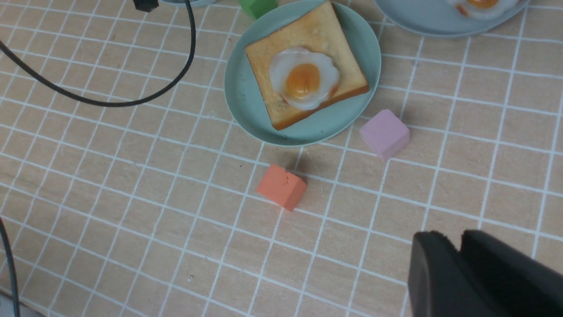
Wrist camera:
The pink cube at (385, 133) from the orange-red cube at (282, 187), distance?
11.8 centimeters
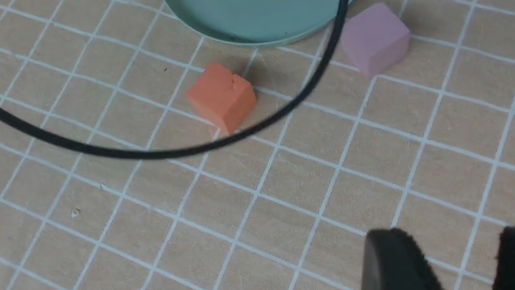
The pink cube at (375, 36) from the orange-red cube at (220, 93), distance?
11.9 centimeters
